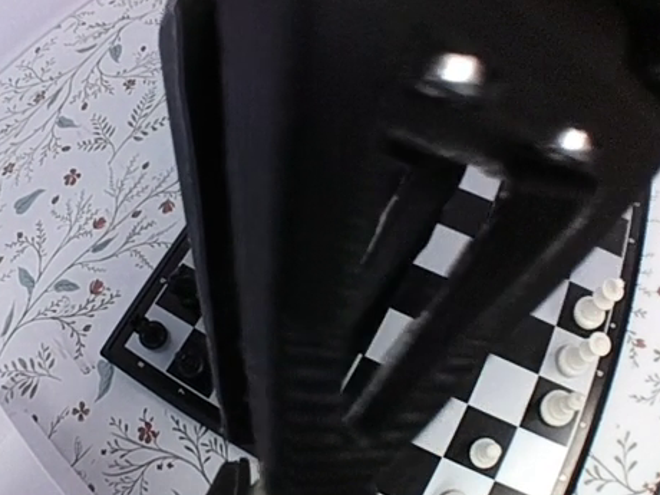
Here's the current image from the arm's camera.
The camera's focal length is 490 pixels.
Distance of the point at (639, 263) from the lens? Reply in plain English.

0.279 m.

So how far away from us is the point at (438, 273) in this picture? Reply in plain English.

0.285 m or so.

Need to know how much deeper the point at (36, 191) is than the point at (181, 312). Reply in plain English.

About 0.074 m.

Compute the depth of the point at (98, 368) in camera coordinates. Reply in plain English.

It's 0.287 m away.

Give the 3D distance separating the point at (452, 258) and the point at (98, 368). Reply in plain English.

That's roughly 0.234 m.

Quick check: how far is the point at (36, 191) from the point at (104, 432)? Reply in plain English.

It comes to 0.215 m.

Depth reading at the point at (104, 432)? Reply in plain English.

Its depth is about 0.267 m.

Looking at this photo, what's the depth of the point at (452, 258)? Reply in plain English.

Roughly 0.287 m from the viewpoint.

